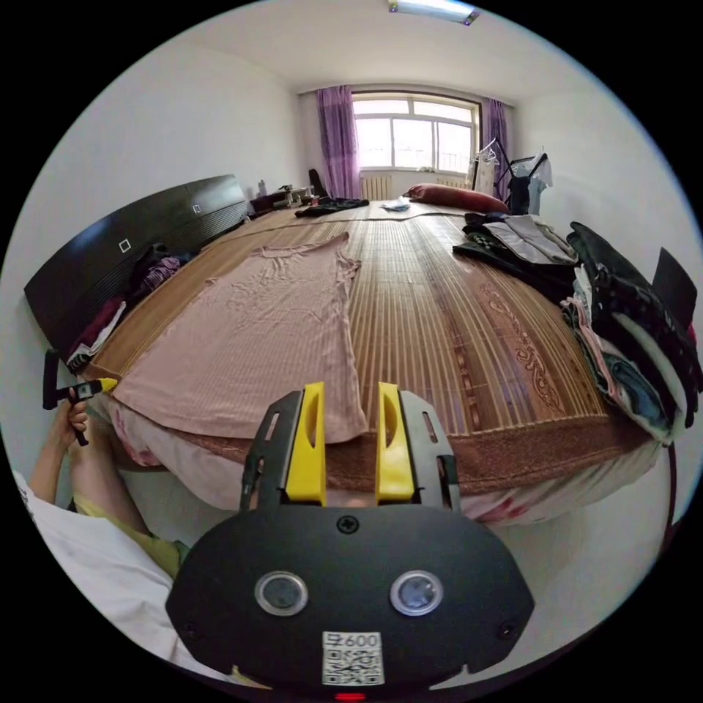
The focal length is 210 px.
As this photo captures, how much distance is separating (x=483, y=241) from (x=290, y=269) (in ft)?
2.06

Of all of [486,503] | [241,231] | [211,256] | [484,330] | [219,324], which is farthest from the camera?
[241,231]

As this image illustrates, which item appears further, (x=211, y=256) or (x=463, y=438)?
(x=211, y=256)

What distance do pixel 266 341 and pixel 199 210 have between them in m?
1.92

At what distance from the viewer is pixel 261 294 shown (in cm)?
48.6

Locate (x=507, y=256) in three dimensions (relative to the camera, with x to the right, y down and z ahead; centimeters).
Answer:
(45.3, -29.1, 43.5)

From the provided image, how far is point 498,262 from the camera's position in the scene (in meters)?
0.42

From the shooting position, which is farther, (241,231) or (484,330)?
(241,231)

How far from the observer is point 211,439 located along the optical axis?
235 mm

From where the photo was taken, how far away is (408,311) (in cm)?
37.5

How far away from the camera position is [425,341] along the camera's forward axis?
0.32 m

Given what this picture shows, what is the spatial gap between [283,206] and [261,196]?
450mm

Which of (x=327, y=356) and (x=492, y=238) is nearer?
(x=327, y=356)

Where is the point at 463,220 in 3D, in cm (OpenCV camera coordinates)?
(54.5, -65.5, 75.4)

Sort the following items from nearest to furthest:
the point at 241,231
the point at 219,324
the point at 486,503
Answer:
the point at 486,503 → the point at 219,324 → the point at 241,231

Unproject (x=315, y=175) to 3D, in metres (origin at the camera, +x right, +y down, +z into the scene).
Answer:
(-0.646, -3.618, 3.062)

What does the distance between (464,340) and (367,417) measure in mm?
196

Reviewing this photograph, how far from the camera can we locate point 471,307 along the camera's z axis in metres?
0.33

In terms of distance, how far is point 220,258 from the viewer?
80.0 cm

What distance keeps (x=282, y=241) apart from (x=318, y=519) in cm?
99.0

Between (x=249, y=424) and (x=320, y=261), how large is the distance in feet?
1.71

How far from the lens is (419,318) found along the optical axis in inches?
14.03

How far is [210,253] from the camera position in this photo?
3.006 ft
